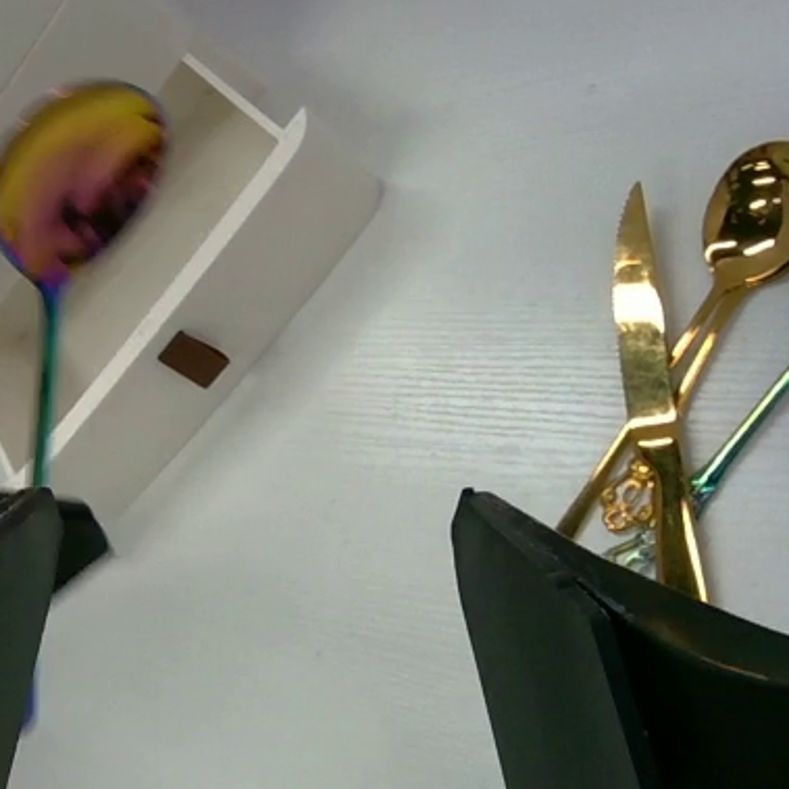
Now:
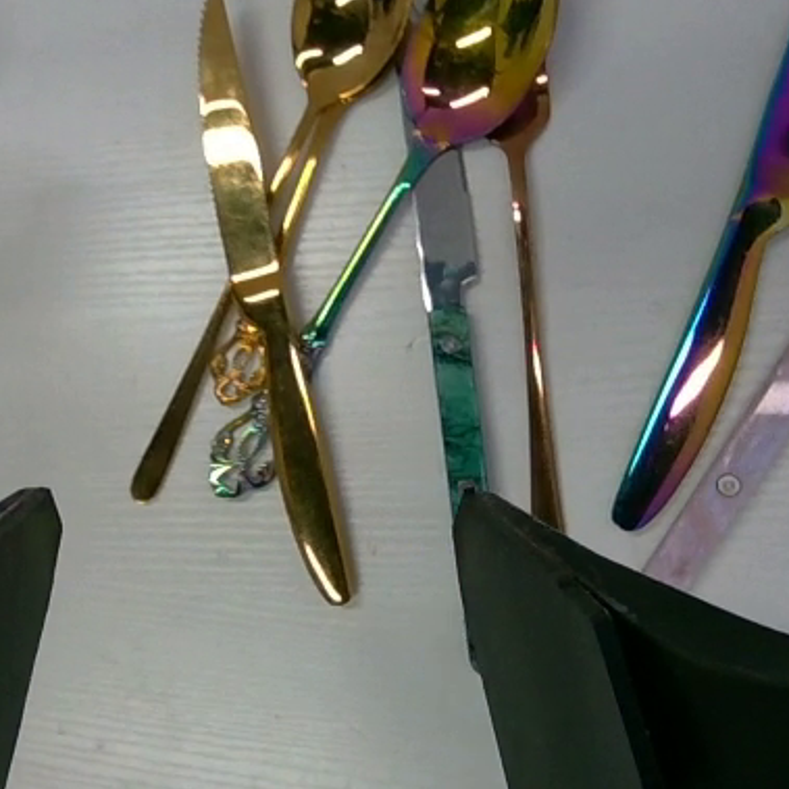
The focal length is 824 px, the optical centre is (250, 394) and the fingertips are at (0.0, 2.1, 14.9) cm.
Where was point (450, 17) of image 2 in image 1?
out of view
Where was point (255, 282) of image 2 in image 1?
[650, 428]
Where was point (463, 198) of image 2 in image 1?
out of view
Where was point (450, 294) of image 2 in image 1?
out of view
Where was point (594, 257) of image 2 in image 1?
out of view
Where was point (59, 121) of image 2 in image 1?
[483, 284]
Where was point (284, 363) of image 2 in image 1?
[674, 502]
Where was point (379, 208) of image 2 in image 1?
[779, 377]
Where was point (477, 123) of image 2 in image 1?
out of view
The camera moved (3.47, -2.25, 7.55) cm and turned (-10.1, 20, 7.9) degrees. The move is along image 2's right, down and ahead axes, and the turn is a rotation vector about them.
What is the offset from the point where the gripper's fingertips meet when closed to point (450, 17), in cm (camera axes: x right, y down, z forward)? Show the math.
In image 1: out of view, so can't triangulate
Depth ≈ 24.6 cm
Right of the camera = (x − centre x) × depth ÷ focal length = (450 − 250) × 24.6 ÷ 824 = 6.0 cm
Down from the camera = (y − centre y) × depth ÷ focal length = (17 − 394) × 24.6 ÷ 824 = -11.3 cm
From the fingertips = (right, down, depth) − fingertips = (6.0, -11.3, 24.6) − (0.0, 2.1, 14.9) = (6.0, -13.4, 9.7) cm
Between the fingers? no
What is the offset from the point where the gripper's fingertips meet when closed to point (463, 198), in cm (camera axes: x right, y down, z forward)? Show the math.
In image 1: out of view, so can't triangulate
Depth ≈ 26.6 cm
Right of the camera = (x − centre x) × depth ÷ focal length = (463 − 250) × 26.6 ÷ 824 = 6.9 cm
Down from the camera = (y − centre y) × depth ÷ focal length = (198 − 394) × 26.6 ÷ 824 = -6.3 cm
From the fingertips = (right, down, depth) − fingertips = (6.9, -6.3, 26.6) − (0.0, 2.1, 14.9) = (6.9, -8.4, 11.7) cm
Between the fingers? no
